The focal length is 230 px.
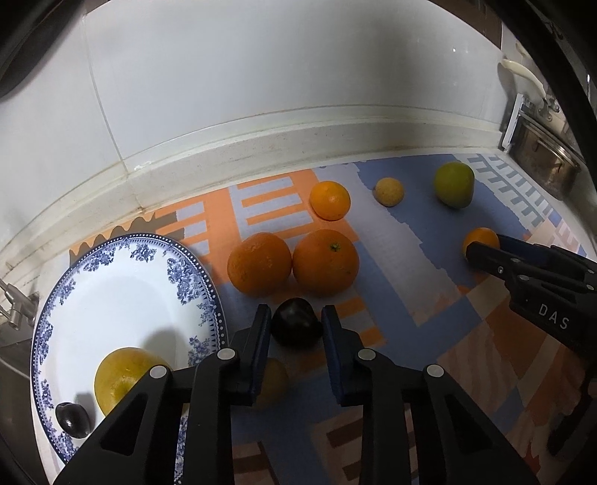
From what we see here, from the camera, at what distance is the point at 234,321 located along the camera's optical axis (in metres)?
0.133

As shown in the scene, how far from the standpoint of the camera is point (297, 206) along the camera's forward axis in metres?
0.196

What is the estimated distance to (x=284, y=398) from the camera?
104mm

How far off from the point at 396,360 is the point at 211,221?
17.6cm

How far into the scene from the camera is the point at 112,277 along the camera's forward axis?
0.489 ft

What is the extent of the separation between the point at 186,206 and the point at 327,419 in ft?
0.677

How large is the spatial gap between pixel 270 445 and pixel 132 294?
14.1 cm

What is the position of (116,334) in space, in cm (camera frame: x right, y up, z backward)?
(-13.0, -5.9, -12.0)

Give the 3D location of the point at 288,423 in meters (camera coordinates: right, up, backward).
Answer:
(-0.004, -0.088, -0.095)

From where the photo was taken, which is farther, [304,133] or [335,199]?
[304,133]

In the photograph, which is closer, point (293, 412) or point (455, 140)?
point (293, 412)

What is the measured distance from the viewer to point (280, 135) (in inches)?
8.53

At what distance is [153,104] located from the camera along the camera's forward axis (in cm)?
15.1

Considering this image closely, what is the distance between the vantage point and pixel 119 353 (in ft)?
0.254

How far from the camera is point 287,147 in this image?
0.230 m

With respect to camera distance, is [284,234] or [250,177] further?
[250,177]

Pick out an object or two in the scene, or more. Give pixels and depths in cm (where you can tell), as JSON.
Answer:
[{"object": "yellow fruit", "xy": [119, 372], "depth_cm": 6.8}, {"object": "metal pot", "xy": [541, 153]}, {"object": "tap", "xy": [14, 302]}, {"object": "blue-patterned white plate", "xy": [93, 299]}, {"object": "dark plum", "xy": [72, 419]}]

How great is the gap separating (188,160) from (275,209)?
10.6 centimetres
